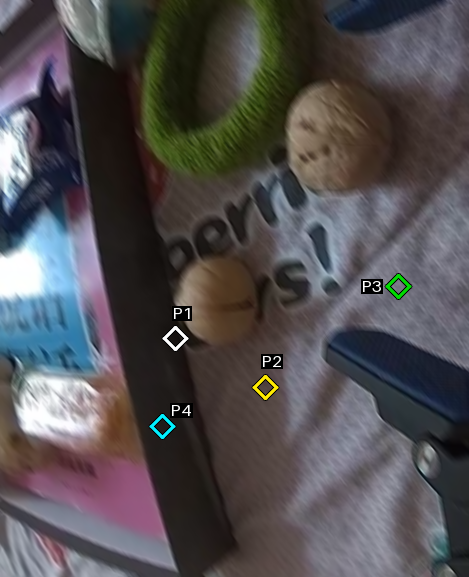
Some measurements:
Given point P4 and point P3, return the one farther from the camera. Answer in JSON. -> {"result": "point P4"}
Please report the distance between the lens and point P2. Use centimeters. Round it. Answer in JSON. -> {"result_cm": 18}
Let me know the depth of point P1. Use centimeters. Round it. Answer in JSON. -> {"result_cm": 20}
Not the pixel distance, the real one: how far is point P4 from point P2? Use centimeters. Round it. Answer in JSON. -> {"result_cm": 5}
